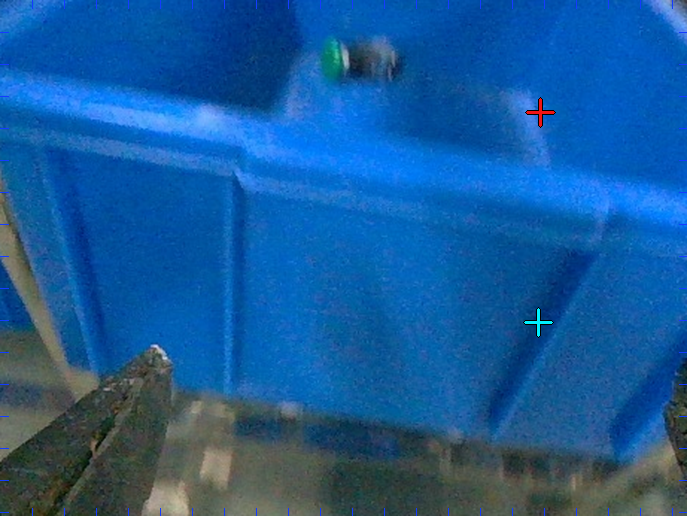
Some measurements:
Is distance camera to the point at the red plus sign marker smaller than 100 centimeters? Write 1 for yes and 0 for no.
1
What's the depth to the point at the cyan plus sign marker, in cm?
23.6 centimeters
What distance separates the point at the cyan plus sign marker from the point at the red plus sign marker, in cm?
41.2 centimeters
